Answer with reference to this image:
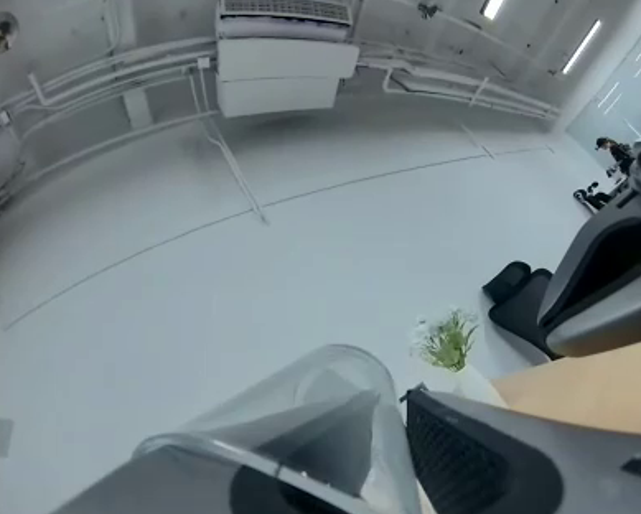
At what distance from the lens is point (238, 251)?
124.5 cm

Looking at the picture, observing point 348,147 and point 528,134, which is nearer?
point 348,147

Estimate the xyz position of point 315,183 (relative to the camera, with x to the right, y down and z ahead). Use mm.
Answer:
(-39, -460, 1558)

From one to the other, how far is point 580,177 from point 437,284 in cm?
428.4

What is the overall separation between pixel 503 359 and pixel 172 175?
220.3 cm

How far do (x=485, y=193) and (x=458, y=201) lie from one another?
1.284 feet

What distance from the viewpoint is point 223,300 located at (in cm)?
110.6

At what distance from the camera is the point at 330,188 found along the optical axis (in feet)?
5.08

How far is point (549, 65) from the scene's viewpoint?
2278mm

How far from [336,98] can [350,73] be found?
0.66 metres

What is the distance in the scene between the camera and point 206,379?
92.0cm

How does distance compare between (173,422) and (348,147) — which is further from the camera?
(348,147)

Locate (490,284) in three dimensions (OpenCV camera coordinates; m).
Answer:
(0.974, 0.153, 1.215)

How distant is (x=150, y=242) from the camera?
1.22 metres

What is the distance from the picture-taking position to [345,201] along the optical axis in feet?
4.92

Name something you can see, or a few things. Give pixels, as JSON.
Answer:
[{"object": "cup", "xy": [323, 414]}]

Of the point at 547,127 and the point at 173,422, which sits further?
the point at 547,127

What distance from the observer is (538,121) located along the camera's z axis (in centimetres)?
343.0
